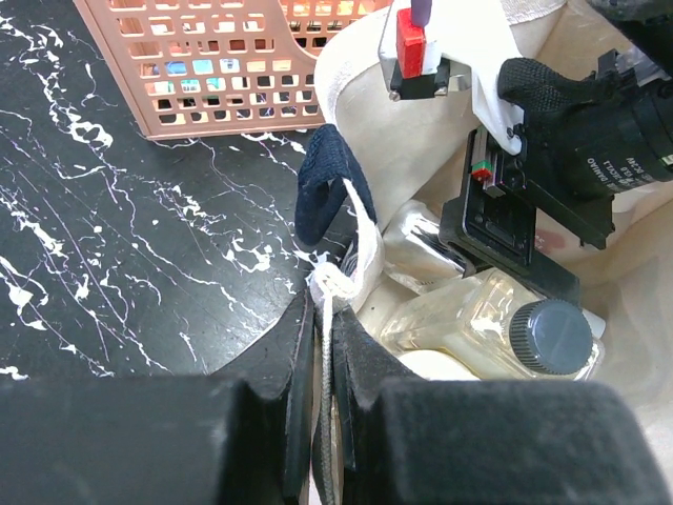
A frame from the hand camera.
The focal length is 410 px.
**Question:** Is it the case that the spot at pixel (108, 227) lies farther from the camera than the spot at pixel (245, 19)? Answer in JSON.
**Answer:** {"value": true}

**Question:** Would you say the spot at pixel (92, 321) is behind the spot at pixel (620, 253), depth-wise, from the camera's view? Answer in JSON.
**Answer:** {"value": true}

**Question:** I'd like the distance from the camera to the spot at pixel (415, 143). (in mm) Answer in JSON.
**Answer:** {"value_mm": 294}

